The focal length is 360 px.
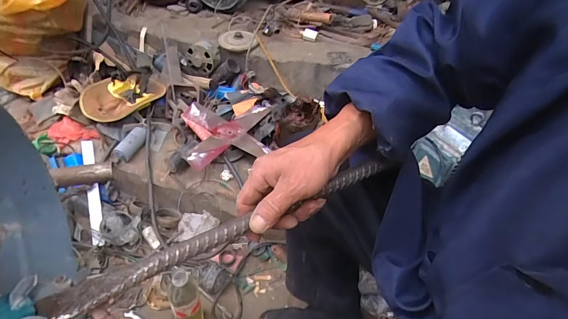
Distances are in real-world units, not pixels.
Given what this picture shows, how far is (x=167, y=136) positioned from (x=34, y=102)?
0.509m

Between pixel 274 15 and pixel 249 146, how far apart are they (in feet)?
2.172

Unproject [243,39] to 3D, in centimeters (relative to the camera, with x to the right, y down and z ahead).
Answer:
(-15.0, -44.3, 131.4)

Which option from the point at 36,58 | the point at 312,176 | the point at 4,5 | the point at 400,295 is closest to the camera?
the point at 312,176

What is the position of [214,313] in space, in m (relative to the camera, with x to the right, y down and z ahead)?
(-0.174, 0.385, 0.900)

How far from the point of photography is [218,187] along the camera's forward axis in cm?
103.3

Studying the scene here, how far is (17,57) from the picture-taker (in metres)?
1.249

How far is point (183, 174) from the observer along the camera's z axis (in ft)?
3.470

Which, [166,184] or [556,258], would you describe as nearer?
[556,258]

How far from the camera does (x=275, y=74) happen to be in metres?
1.339

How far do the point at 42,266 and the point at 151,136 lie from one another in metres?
0.681

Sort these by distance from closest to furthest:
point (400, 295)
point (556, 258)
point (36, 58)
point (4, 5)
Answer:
1. point (556, 258)
2. point (400, 295)
3. point (4, 5)
4. point (36, 58)

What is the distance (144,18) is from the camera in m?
1.527

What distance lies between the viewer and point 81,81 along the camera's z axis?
47.96 inches

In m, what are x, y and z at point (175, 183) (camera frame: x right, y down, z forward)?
(-0.319, 0.071, 1.052)

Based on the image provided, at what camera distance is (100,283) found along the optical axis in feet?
1.080

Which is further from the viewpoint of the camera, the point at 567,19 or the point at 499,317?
the point at 499,317

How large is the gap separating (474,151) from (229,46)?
1.141m

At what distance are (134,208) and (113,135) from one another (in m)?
0.244

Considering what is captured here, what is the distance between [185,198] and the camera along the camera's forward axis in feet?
3.456

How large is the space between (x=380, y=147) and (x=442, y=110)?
3.50 inches

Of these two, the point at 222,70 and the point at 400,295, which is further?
the point at 222,70

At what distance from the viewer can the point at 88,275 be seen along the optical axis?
0.962 meters
